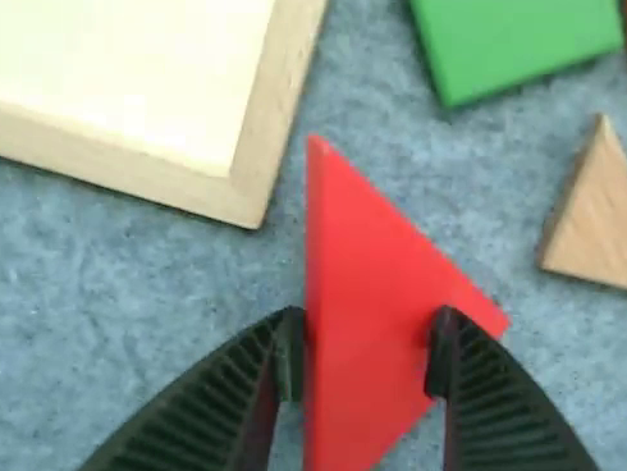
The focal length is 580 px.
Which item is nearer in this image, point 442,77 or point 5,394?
point 442,77

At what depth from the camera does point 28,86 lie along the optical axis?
125 mm

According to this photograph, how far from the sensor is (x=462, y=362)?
0.345ft

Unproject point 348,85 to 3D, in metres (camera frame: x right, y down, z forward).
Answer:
(0.008, -0.032, 0.123)

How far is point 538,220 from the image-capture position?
131 mm

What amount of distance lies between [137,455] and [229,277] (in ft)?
0.202

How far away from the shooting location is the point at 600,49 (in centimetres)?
10.8

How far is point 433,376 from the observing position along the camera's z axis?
11.5 centimetres

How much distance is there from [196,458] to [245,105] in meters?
0.070

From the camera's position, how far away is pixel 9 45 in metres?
0.122

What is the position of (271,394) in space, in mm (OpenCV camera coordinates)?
(-8, 29, 108)

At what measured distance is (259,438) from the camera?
9.9 cm

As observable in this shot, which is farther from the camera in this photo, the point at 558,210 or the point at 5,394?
the point at 5,394

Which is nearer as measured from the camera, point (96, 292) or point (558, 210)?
point (558, 210)

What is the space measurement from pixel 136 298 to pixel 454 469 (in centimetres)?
9.2

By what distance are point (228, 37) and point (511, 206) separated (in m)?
0.072

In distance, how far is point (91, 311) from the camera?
0.148 m

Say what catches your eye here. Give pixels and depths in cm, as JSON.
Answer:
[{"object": "small wood-coloured triangle", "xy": [611, 232], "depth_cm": 12.2}, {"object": "red triangle", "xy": [367, 296], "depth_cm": 12.1}, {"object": "green square", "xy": [508, 0], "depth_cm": 10.6}]
